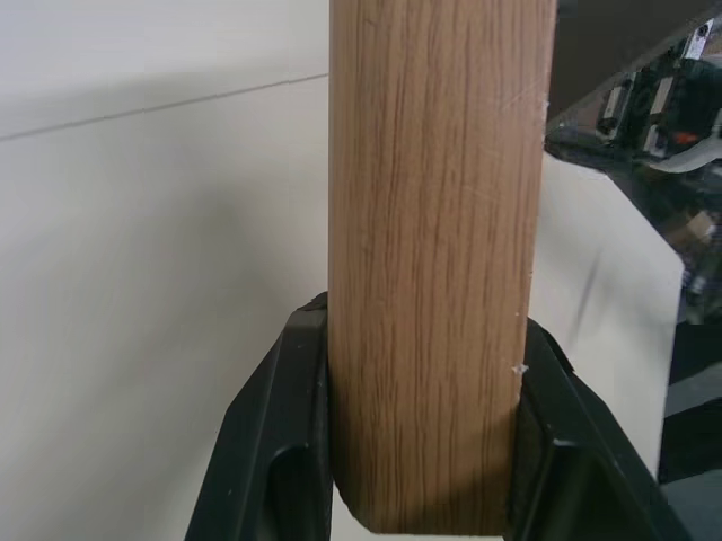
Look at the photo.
**Give the depth of point (449, 277) relative to the camera. [m] A rough figure will do.**
around 0.06 m

**Find the distance between point (470, 257) and the camera. [m] A rough figure will do.**
around 0.06 m

**At what distance from the camera does point (593, 317) appear? [m] A rough figure will do.**
around 0.36 m

**depth from camera for point (424, 58)
[m] A rough figure will do.**
around 0.06 m

